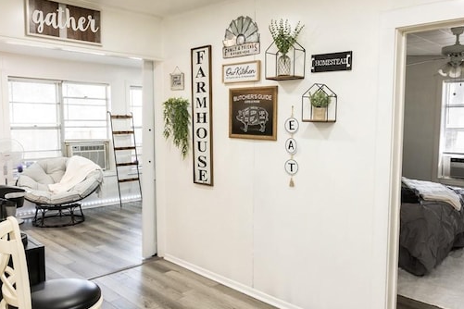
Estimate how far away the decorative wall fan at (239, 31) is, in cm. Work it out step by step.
Edges: (224, 32), (259, 32)
Actual size ~ 29.7 cm
Size in pixels = 259 - 224 = 35 px
Focal length ~ 400 px
Distance = focal length * actual size / size in pixels = 400 * 29.7 / 35 = 339.4 cm
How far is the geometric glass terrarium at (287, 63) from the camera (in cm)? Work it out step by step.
Edges: (264, 60), (306, 60)
Actual size ~ 31.0 cm
Size in pixels = 306 - 264 = 42 px
Distance = focal length * actual size / size in pixels = 400 * 31.0 / 42 = 295.2 cm
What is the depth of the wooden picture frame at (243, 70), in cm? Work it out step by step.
Edges: (222, 73), (260, 70)
Actual size ~ 32.7 cm
Size in pixels = sqrt((260 - 222)**2 + (73 - 70)**2) = 38 px
Distance = focal length * actual size / size in pixels = 400 * 32.7 / 38 = 344.2 cm
